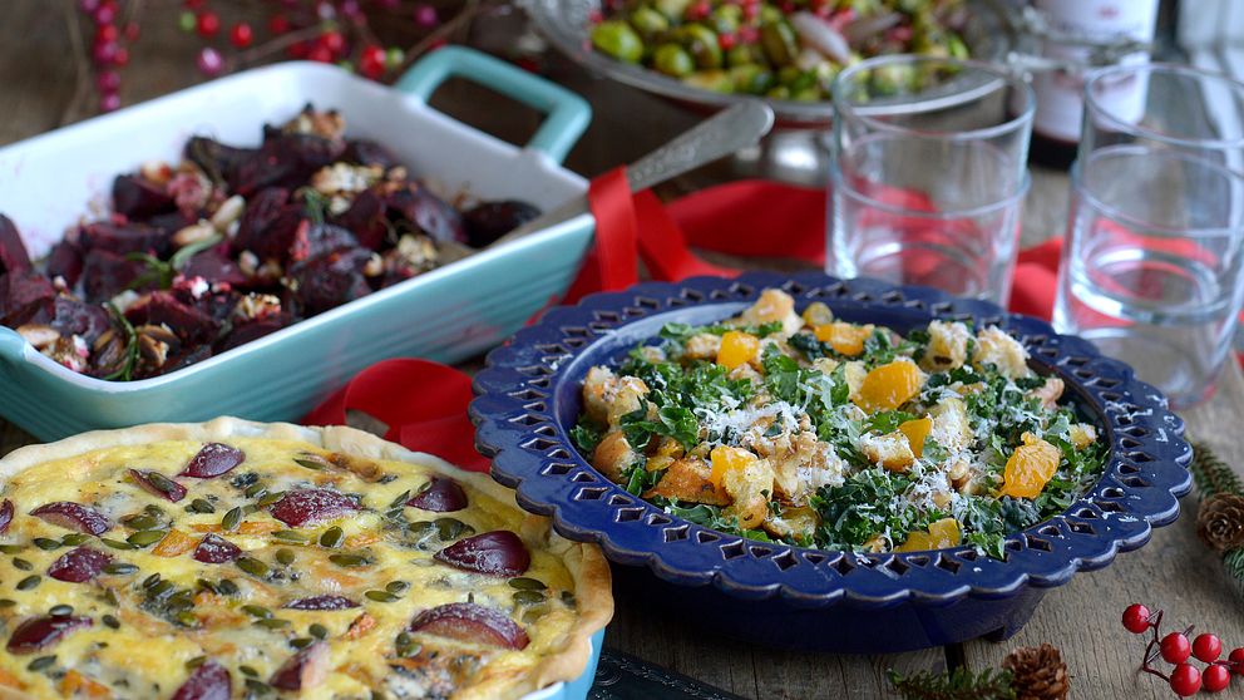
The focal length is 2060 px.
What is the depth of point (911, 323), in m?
0.948
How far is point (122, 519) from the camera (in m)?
0.806
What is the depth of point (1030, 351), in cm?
92.2
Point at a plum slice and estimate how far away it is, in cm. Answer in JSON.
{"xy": [470, 625], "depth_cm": 76.3}
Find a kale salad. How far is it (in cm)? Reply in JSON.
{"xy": [839, 433], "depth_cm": 83.9}
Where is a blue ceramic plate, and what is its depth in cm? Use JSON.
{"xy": [803, 575], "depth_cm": 76.7}
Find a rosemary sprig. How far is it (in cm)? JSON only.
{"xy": [129, 345], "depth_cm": 94.6}
